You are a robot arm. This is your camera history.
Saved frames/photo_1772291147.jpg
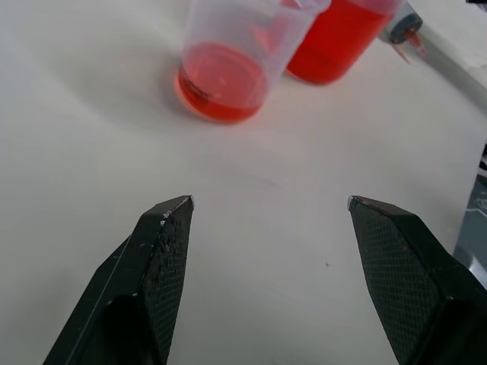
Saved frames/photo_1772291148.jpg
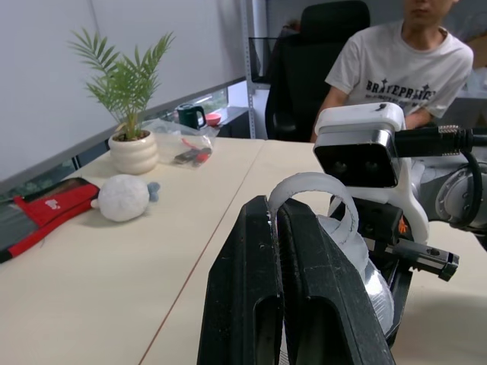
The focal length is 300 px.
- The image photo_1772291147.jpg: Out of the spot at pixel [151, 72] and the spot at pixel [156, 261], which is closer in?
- The spot at pixel [156, 261].
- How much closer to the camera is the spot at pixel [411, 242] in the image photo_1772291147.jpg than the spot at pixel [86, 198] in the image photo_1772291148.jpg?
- 44.4 centimeters.
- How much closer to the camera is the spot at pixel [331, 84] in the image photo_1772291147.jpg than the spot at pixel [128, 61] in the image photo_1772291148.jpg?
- 29.5 centimeters.
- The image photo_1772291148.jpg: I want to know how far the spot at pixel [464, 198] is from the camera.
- 23.1 centimeters.
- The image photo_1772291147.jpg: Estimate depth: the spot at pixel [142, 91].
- 20.1 centimeters.
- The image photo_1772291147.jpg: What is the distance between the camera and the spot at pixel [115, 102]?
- 18.9 centimeters.
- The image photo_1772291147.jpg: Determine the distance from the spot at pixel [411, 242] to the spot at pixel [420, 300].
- 1.2 centimeters.
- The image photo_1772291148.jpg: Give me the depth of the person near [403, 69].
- 105.0 centimeters.
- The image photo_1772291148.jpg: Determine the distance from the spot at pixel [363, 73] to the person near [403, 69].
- 13.4 centimeters.
